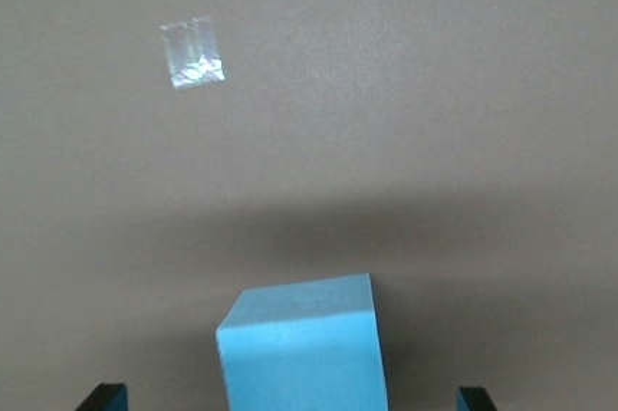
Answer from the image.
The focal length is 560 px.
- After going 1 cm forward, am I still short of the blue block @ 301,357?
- Yes.
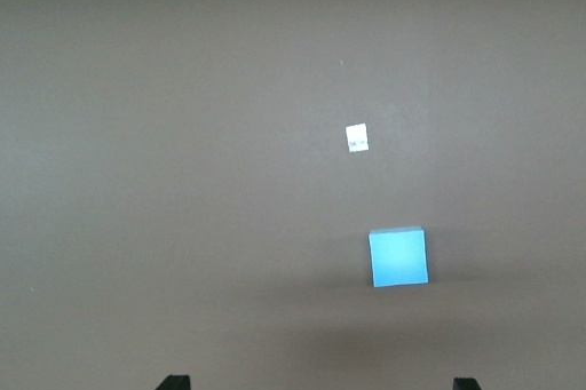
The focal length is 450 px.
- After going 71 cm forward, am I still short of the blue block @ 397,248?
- No.
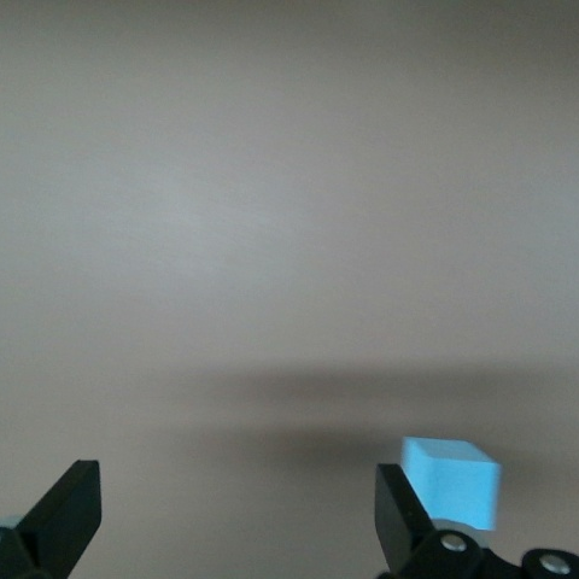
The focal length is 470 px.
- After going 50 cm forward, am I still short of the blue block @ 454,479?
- No.
